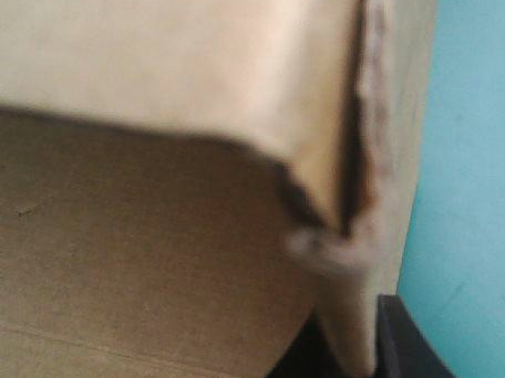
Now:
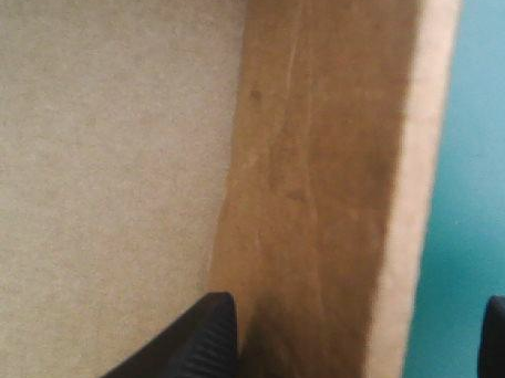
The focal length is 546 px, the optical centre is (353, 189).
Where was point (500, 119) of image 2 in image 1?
out of view
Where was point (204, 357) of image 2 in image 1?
on the gripper
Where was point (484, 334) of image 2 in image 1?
on the gripper
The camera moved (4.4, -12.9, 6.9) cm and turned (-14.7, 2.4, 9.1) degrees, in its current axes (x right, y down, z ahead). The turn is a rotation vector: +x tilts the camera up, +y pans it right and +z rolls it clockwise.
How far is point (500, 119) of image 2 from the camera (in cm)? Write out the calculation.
In image 1: out of view, so can't triangulate
Estimated depth: about 16.5 cm
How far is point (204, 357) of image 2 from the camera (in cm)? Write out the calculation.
In image 1: it moves with the camera, so can't triangulate
Estimated depth: about 9.8 cm
